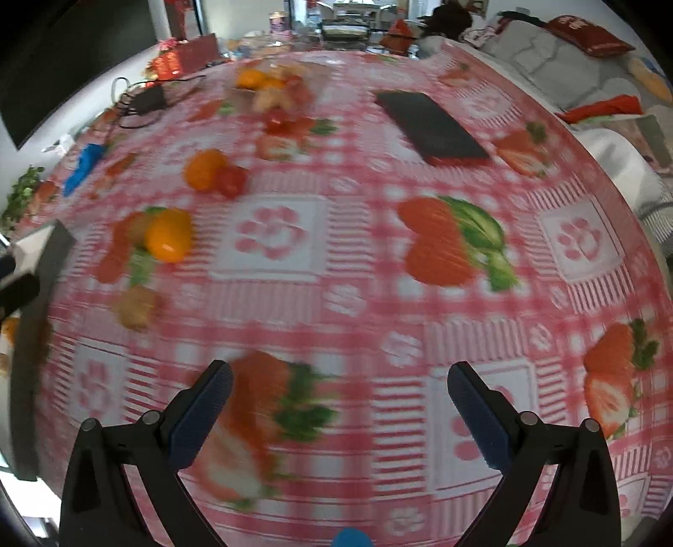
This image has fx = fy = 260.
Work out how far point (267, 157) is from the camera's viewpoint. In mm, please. 202 millimetres
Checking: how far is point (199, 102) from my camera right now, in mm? 293 millimetres
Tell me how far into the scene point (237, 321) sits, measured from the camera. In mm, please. 135 millimetres
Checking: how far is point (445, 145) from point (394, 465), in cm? 25 centimetres
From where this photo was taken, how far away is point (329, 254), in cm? 16 centimetres
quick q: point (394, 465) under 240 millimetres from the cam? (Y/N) Y
